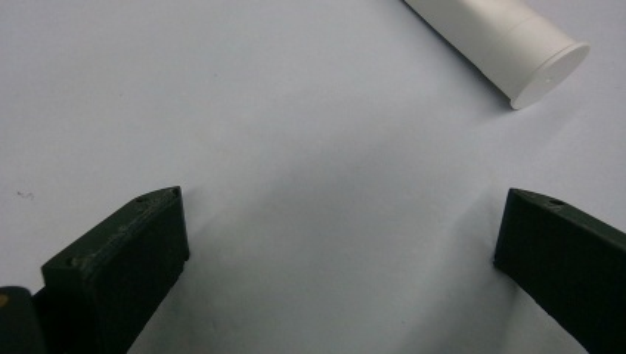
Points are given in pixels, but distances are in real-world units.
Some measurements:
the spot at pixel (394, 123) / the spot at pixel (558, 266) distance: 0.067 meters
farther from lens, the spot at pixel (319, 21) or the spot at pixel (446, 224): the spot at pixel (319, 21)
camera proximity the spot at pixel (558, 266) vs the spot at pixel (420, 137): the spot at pixel (558, 266)
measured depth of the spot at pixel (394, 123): 0.119 meters
